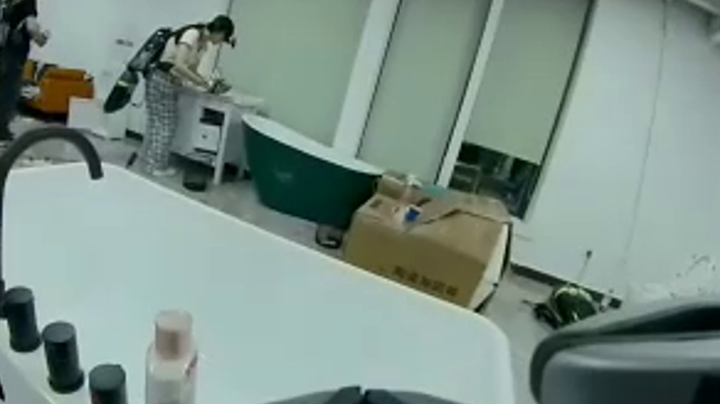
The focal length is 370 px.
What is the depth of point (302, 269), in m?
1.054
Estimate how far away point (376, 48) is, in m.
3.342
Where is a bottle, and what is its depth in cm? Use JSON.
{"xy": [173, 358], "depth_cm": 28.6}
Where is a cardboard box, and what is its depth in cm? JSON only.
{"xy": [447, 247], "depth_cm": 189.7}
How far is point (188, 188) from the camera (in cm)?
303.3
